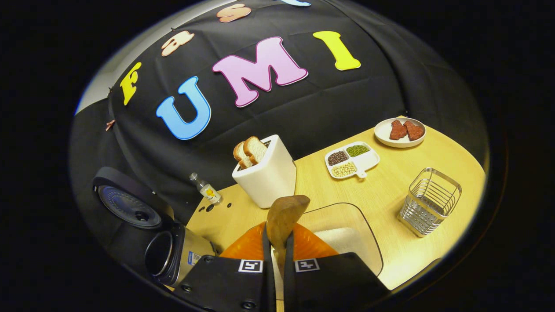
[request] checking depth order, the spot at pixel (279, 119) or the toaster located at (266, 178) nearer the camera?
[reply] toaster located at (266, 178)
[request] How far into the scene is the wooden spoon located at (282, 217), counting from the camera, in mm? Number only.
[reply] 96
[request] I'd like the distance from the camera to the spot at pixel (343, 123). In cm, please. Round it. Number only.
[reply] 59
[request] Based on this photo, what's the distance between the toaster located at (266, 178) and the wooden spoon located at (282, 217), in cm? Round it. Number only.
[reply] 25
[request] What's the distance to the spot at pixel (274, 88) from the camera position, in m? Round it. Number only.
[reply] 0.53
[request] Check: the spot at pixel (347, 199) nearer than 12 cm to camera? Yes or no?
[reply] no
